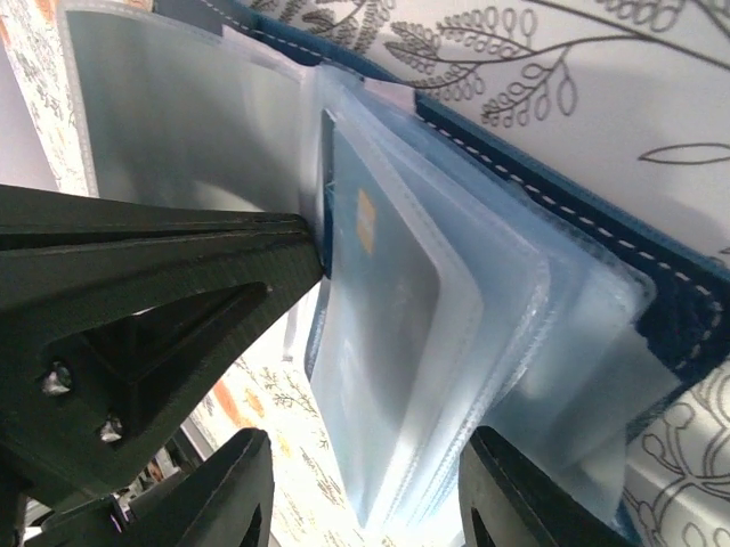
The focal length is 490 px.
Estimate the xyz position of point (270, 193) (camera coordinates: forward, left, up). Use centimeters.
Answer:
(12.9, 2.5, 2.1)

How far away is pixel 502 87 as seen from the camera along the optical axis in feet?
0.247

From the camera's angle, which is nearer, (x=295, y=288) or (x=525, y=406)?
(x=525, y=406)

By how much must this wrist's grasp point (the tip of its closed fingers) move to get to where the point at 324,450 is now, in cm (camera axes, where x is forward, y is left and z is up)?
(10.3, 1.8, -3.7)

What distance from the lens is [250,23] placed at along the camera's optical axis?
0.117 meters

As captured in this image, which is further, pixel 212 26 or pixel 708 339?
pixel 212 26

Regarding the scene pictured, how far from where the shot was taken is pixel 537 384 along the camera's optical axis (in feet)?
0.256

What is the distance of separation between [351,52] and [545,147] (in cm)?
4.4

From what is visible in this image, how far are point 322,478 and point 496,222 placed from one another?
0.179 metres

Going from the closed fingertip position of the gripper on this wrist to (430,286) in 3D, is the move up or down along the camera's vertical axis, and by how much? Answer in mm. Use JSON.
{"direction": "up", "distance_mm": 33}

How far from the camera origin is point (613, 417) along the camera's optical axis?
0.243ft

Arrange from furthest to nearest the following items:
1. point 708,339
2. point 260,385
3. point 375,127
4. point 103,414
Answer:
point 260,385 > point 103,414 > point 375,127 > point 708,339

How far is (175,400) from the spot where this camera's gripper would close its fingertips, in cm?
5.5

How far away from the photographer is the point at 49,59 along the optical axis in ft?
0.993

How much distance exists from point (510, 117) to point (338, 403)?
8.1 cm

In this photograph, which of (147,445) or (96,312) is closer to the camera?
(96,312)

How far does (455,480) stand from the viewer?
10.1 centimetres

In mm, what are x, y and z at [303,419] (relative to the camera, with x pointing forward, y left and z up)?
(203, 25, -61)

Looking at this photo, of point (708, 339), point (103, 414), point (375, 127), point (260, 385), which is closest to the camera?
point (708, 339)

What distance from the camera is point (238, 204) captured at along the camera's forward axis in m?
0.137

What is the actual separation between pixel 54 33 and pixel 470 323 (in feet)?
1.012

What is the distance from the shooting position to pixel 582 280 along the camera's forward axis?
0.066 metres

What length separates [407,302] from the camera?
86 millimetres

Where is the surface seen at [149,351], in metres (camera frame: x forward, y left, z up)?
(0.129, 0.057, -0.021)

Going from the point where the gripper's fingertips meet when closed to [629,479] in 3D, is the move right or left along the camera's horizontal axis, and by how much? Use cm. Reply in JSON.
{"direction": "right", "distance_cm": 4.5}

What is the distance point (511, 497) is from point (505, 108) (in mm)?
57

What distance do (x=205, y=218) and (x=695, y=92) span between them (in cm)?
9.8
